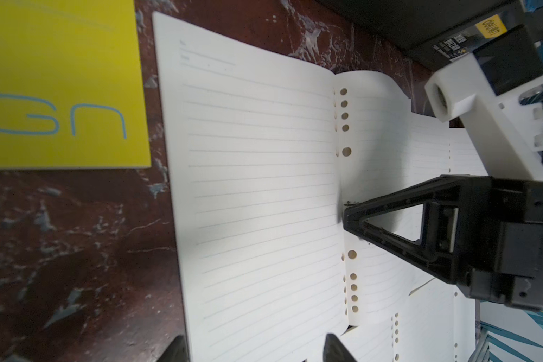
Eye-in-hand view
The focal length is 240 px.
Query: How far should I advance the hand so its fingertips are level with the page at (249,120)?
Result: 10 centimetres
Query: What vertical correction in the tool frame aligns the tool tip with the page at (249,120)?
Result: up by 7 centimetres
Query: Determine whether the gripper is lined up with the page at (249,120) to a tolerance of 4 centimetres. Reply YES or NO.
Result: NO
